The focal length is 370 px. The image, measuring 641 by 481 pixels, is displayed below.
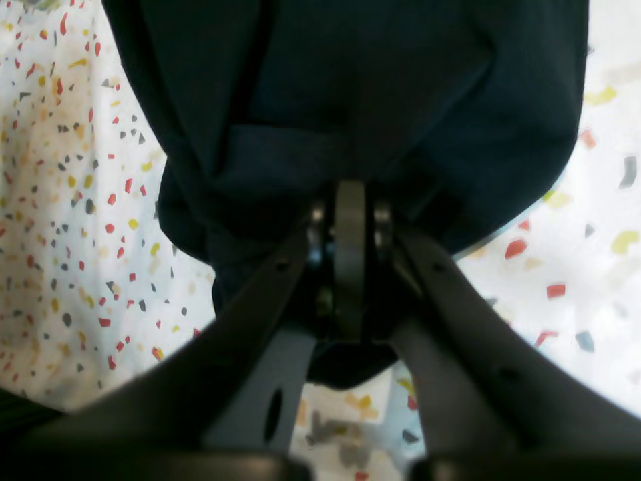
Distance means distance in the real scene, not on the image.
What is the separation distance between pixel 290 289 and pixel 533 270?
0.142m

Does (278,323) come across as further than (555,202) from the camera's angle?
No

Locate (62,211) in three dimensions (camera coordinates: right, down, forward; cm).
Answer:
(-24.5, -2.8, 37.5)

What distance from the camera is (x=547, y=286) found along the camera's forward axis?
164 mm

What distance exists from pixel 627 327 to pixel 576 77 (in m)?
0.113

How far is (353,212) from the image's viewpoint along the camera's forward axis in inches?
3.90

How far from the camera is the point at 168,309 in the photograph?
30.3 cm

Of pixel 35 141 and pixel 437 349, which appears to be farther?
pixel 35 141

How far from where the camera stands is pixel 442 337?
0.065m

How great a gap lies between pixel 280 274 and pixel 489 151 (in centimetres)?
10.8

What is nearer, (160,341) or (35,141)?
(160,341)

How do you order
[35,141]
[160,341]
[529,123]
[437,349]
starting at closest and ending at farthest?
1. [437,349]
2. [529,123]
3. [160,341]
4. [35,141]

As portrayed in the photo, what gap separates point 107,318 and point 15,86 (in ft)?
0.929

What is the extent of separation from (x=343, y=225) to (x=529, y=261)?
0.120 meters

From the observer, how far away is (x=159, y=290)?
308 mm

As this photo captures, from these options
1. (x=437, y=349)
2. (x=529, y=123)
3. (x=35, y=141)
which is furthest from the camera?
(x=35, y=141)

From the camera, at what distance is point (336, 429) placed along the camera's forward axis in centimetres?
22.5

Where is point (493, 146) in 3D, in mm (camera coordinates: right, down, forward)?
(70, -38, 142)

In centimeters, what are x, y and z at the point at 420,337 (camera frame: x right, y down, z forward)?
(2.1, 2.1, 7.6)

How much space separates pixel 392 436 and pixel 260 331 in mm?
177

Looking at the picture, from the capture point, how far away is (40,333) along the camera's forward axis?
0.395 metres

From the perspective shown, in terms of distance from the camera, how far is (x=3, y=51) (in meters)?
0.437

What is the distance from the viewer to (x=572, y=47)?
0.148m
